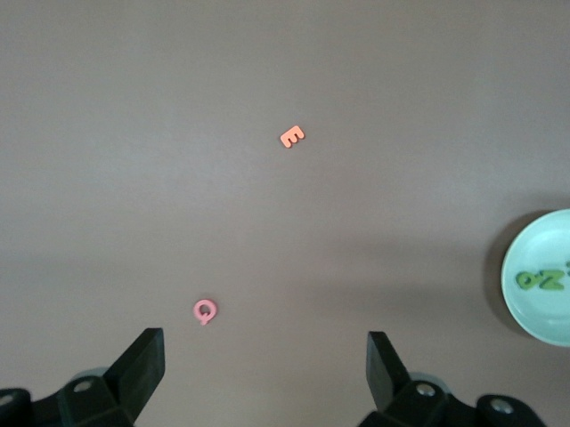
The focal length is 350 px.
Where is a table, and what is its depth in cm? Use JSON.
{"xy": [134, 133], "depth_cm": 51.4}
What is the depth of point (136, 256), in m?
0.524
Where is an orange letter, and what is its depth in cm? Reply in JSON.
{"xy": [291, 137], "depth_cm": 50.5}
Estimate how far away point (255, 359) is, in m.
0.529
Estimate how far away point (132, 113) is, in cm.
51.3
